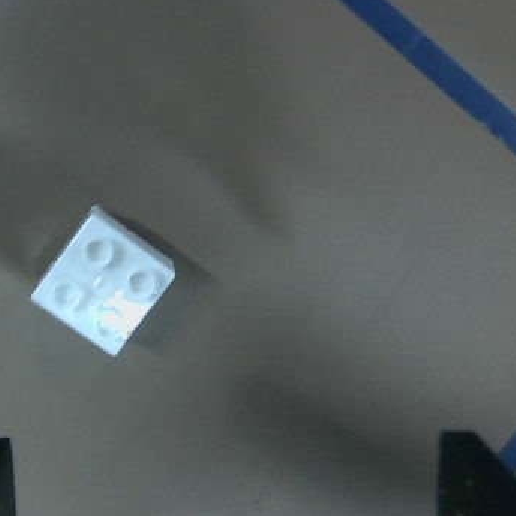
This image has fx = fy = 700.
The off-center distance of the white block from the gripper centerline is 3.2 centimeters to the left.
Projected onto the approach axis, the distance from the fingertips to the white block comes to 5.5 centimeters.
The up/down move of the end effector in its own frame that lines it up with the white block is 2.7 centimeters up.
